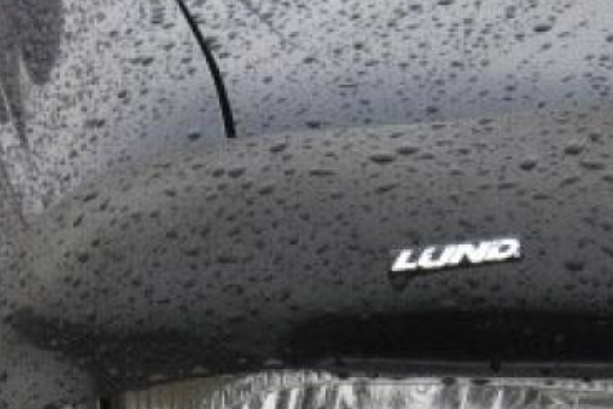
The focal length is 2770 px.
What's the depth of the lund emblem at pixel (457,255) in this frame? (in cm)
123 cm

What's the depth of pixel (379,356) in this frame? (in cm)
126 cm

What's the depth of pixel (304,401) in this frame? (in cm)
130 cm

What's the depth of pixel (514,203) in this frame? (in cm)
124 cm

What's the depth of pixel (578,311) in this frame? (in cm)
123 cm

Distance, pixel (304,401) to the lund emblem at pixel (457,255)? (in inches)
4 in

